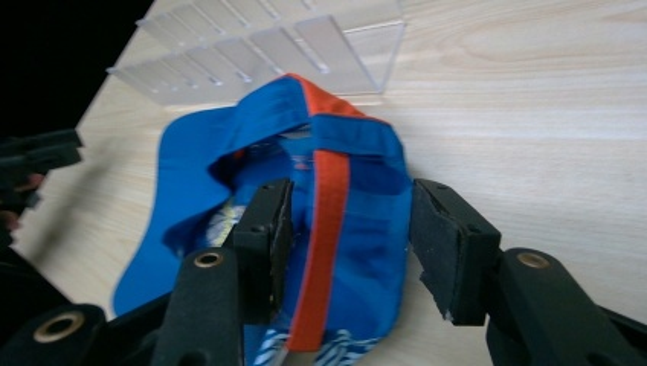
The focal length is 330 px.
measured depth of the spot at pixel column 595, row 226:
0.13 metres.
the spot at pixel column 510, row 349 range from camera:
0.06 metres.
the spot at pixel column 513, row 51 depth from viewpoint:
0.18 metres.
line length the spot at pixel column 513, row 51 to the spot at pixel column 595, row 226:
0.10 metres.
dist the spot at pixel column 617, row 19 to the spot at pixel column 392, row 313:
0.18 metres.
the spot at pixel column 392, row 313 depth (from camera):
0.14 metres.
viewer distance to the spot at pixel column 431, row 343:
0.14 metres.
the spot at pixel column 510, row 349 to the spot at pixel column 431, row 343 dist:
0.09 metres.
